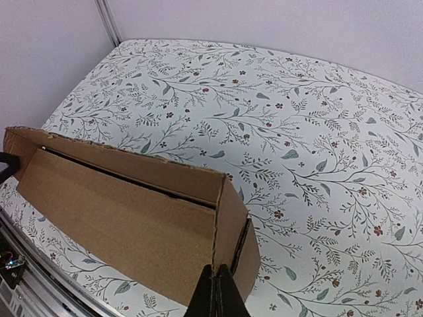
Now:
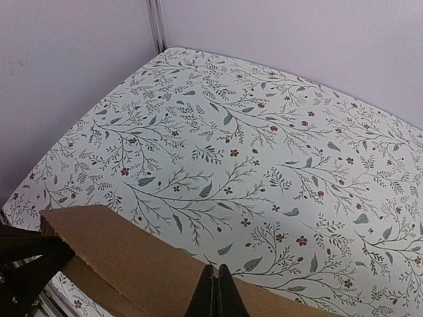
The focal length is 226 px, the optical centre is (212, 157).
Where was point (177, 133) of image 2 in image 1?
[125, 109]
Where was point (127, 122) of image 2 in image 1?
[87, 108]
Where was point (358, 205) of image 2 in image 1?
[287, 142]
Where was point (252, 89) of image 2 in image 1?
[189, 62]
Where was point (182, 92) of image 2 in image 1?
[131, 76]
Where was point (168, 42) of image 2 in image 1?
[122, 37]
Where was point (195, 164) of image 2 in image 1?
[138, 129]
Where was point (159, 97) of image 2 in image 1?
[112, 83]
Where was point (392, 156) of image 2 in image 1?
[328, 97]
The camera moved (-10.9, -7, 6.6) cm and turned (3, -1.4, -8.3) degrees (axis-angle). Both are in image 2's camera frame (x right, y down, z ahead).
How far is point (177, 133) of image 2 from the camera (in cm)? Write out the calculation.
Same point in image 1: (125, 109)
Lens distortion: too large to triangulate
Estimated depth ≈ 45.3 cm
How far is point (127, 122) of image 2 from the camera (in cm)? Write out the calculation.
Same point in image 1: (87, 108)
Lens distortion: too large to triangulate
Estimated depth ≈ 48.4 cm
